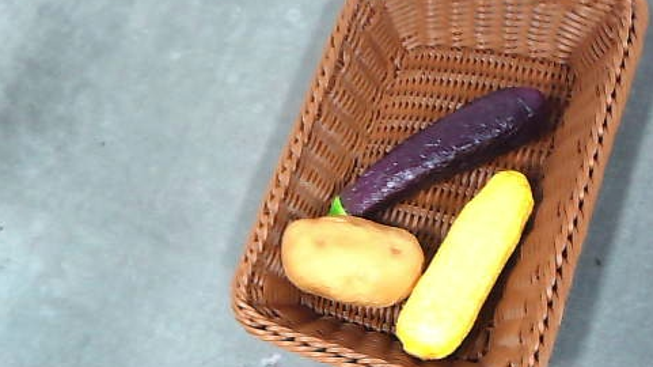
Pick the bigger one in real life: the potato or the basket at <433, 33>. Format: JSON
Answer: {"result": "basket"}
Does the yellow corn cob need moving right or left to be centred horizontally in the frame? Format: JSON
Answer: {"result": "left"}
Horizontally, relative to the dark purple eggplant, is the potato left or right in the picture? Format: JSON
Answer: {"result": "left"}
Image question: is the dark purple eggplant up or down from the potato? Format: JSON
Answer: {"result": "up"}
If the yellow corn cob were slid to the basket at <433, 33>, which way would it move in the image, down or up? Format: JSON
Answer: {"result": "up"}
